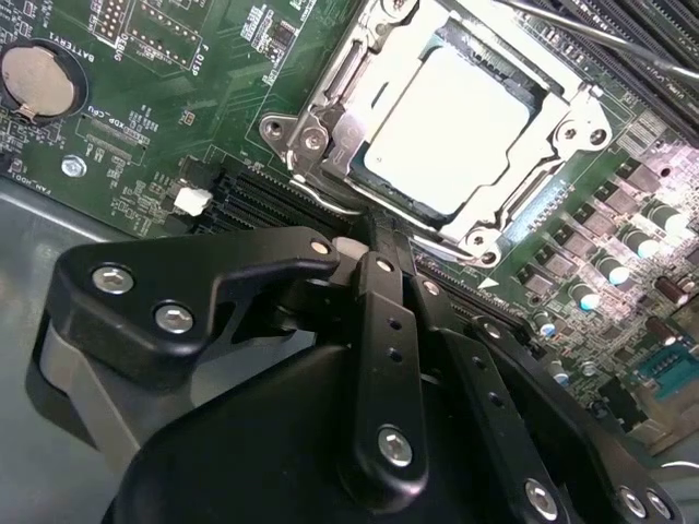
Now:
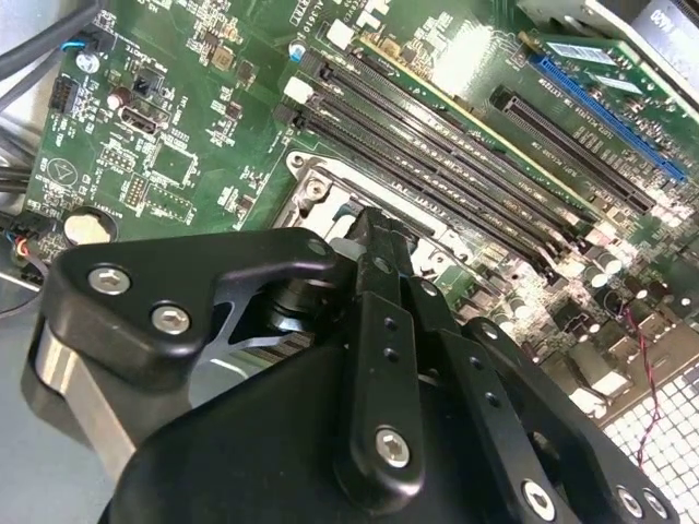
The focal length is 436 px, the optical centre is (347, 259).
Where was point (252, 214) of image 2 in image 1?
[292, 58]
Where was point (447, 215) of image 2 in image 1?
[584, 64]
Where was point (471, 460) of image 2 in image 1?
on the gripper
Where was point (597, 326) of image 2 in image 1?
out of view
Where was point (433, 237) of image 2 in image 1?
[563, 97]
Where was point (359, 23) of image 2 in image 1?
out of view
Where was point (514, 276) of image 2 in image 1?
[665, 171]
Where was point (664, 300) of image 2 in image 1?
out of view
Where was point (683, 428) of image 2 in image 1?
out of view
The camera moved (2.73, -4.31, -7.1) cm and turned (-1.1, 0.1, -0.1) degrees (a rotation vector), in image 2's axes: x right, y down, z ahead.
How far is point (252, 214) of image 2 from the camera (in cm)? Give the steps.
Same point in image 1: (292, 58)
Lens distortion: small
With the camera's turn undone = (292, 58) rotated by (1.1, -0.1, 0.1) degrees = (291, 48)
Parallax in y = 48 - 214 = -166 px
Pixels from centre = 48 - 259 = -211 px
Depth = (focal length × move down - pixels from centre × move ahead) / parallax = (436 × (-4.31) - (-211) × (-7.1)) / (-166) = (-1879.16 - 1498.1) / (-166) = -3377.26 / (-166) = 20.3 cm
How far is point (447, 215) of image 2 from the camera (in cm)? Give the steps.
Same point in image 1: (584, 64)
Lens distortion: small
With the camera's turn undone = (584, 64) rotated by (1.1, -0.1, 0.1) degrees = (585, 54)
Parallax in y = 54 - 215 = -161 px
Pixels from centre = 54 - 259 = -205 px
Depth = (focal length × move down - pixels from centre × move ahead) / parallax = (436 × (-4.31) - (-205) × (-7.1)) / (-161) = (-1879.16 - 1455.5) / (-161) = -3334.66 / (-161) = 20.7 cm
